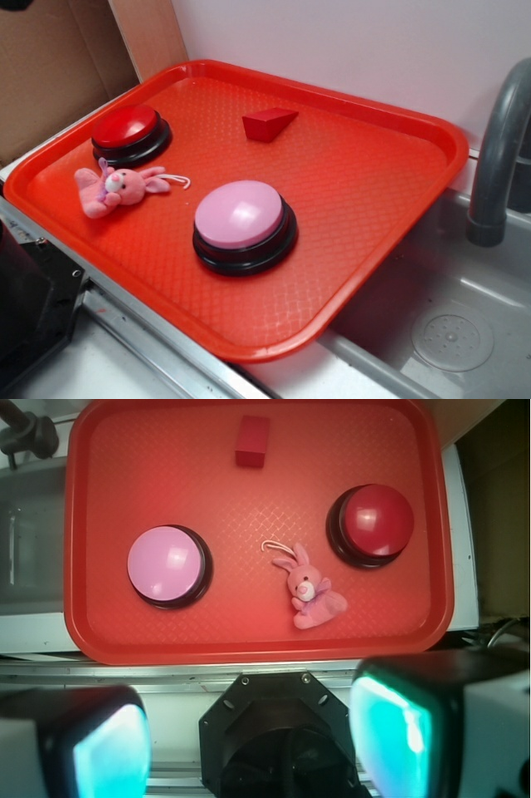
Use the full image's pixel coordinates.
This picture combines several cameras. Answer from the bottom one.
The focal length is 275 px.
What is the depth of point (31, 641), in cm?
29.1
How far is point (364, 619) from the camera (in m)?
0.298
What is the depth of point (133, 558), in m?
0.258
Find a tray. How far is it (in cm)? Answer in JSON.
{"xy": [109, 641], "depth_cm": 29.0}
